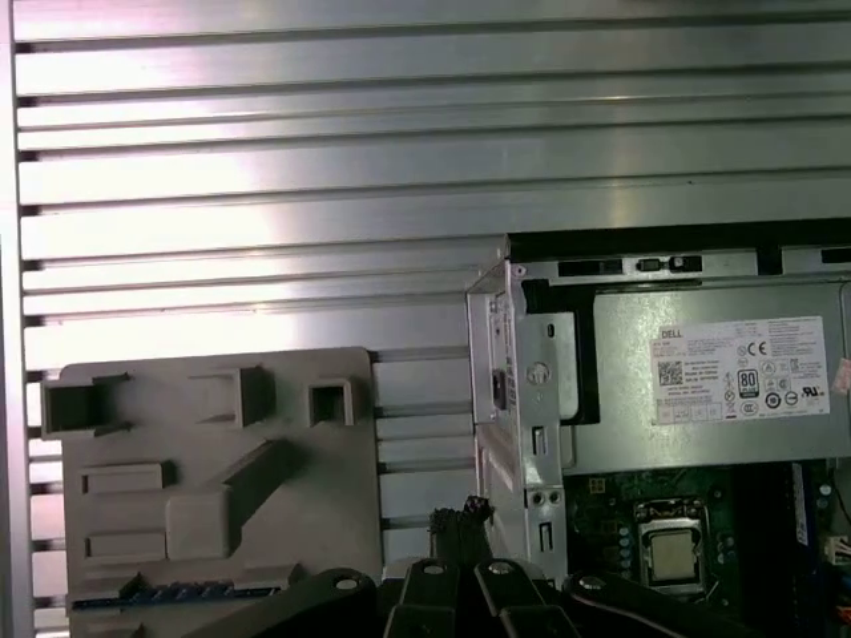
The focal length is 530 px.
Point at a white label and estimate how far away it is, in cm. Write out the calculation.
Position in the image: (734, 371)
Edge pixels: (653, 376), (825, 365)
Size in pixels = √((825 - 653)² + (376 - 365)²) = 172 px
Physical size ≈ 7.6 cm
Depth = focal length × physical size / size in pixels = 530 × 7.6 / 172 = 23.4 cm
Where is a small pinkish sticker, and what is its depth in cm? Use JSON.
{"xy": [843, 375], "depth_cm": 22.6}
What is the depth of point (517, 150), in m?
0.383
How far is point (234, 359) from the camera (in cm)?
37.0
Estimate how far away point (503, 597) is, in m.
0.100
